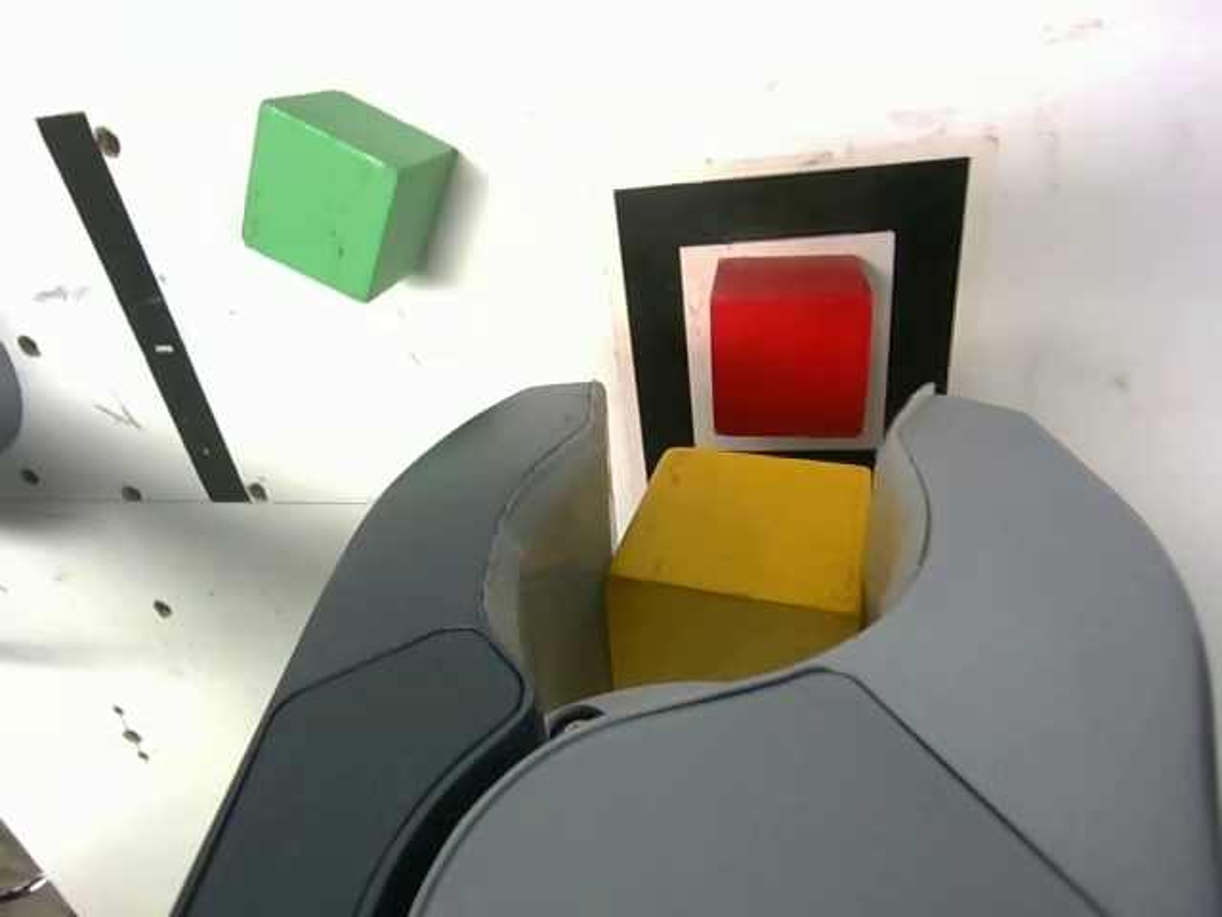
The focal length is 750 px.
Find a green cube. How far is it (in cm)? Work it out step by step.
Pixel: (344, 191)
Opposite edges: (252, 149), (433, 236)
Span in the image = sqrt((433 - 252)^2 + (236 - 149)^2) = 201 px
Physical span: about 5.5 cm
Distance from the camera = focal length * physical span / span in the image = 750 * 5.5 / 201 = 20.5 cm
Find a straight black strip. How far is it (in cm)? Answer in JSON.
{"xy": [138, 308], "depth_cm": 27.3}
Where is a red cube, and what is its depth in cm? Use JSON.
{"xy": [789, 342], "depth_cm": 19.0}
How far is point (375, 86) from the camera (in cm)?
21.9
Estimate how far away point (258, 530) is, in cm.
31.7
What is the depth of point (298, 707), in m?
0.069
